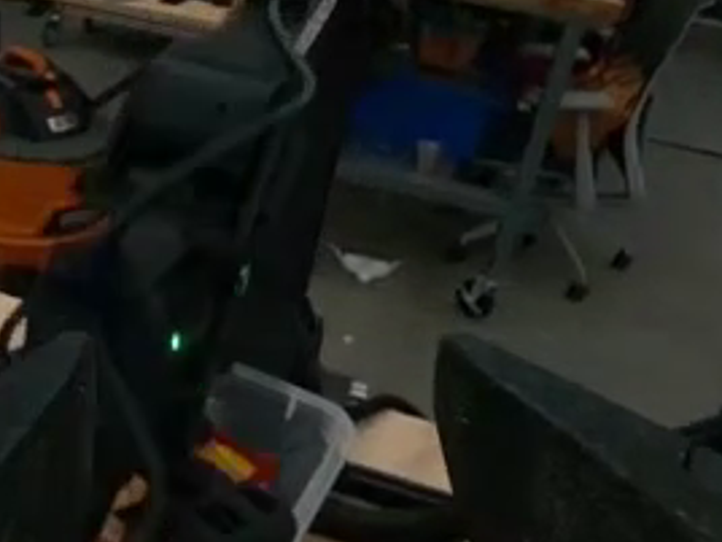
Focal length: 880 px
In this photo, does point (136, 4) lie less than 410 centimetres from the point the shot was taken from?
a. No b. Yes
b
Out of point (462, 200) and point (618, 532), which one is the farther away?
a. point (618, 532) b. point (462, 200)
b
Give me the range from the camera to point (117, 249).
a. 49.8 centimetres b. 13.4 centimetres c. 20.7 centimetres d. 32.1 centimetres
d
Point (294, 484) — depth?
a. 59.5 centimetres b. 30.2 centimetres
a
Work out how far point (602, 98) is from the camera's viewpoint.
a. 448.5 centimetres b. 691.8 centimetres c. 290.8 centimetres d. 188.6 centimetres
c
